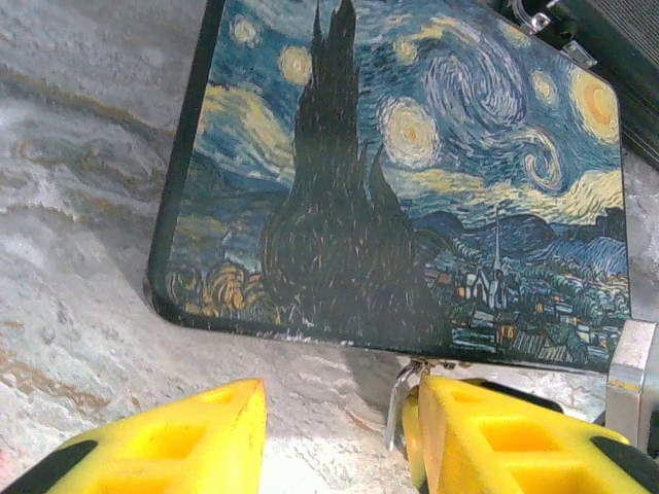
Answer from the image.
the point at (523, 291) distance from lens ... 18.3 cm
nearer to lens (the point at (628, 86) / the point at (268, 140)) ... the point at (268, 140)
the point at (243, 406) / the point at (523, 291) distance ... 15.0 cm
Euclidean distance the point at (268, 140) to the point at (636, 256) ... 38.3 cm
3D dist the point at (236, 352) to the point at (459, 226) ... 12.6 cm
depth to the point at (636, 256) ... 36.8 cm
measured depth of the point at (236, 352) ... 20.8 cm
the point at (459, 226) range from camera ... 17.3 cm
